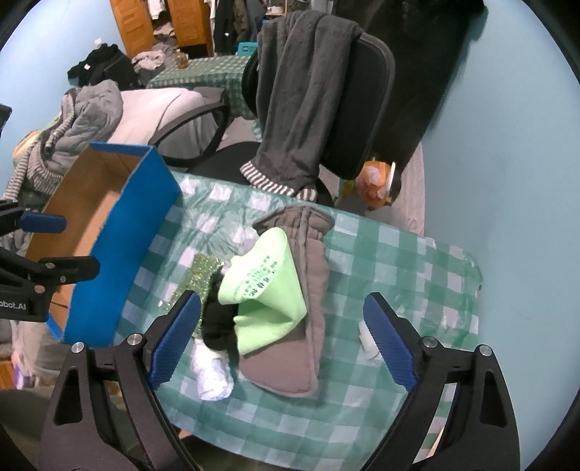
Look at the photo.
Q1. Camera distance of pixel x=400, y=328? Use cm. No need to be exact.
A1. 7 cm

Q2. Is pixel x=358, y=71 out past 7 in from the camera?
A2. yes

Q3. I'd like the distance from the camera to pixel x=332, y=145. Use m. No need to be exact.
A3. 0.51 m

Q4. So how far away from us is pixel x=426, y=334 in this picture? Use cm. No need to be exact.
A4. 25 cm

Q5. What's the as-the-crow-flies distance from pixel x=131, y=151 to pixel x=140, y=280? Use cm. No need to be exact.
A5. 21 cm

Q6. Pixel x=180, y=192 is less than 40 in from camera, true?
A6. yes

